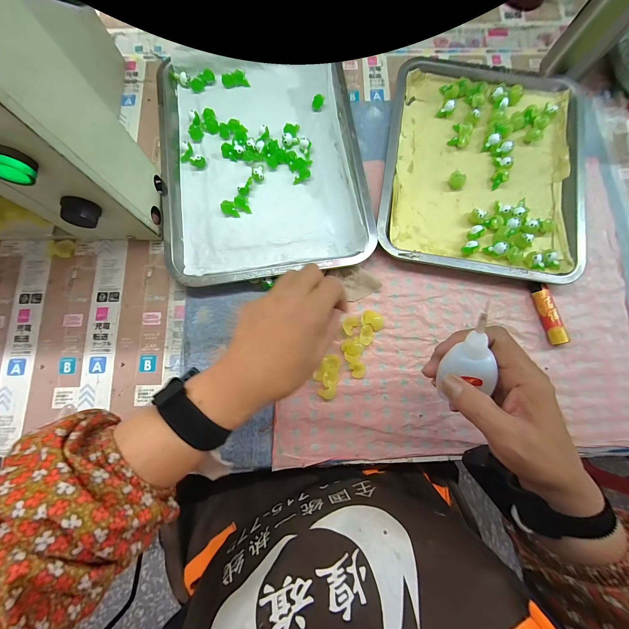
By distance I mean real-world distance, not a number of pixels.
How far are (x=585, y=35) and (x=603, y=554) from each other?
1.951 ft

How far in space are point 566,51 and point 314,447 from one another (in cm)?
63.9

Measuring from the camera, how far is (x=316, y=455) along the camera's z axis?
12.35 inches

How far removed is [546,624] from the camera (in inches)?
6.24

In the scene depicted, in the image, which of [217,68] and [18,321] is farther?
[217,68]

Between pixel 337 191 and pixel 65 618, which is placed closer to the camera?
pixel 65 618

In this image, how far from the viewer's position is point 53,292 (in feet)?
1.112

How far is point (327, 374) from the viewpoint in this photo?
1.052 feet

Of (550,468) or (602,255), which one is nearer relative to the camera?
(550,468)

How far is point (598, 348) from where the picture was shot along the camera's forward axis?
327 mm

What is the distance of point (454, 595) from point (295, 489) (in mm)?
183

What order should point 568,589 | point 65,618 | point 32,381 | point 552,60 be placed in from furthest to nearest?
1. point 552,60
2. point 32,381
3. point 568,589
4. point 65,618

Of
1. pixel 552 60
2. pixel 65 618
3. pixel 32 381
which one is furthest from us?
pixel 552 60

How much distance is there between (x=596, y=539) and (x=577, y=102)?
1.709 feet

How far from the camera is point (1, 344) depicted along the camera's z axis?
33.0 cm

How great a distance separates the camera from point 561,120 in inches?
14.86

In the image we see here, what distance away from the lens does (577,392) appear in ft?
1.048

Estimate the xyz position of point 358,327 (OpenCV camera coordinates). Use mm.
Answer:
(55, 16, 335)

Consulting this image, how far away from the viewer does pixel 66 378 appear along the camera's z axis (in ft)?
1.056

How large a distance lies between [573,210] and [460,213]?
13.7cm

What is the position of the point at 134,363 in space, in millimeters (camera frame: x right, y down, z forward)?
(-219, 60, 324)

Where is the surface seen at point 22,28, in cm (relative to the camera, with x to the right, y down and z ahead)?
(-20.0, -19.6, 18.3)

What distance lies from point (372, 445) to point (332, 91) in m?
0.488
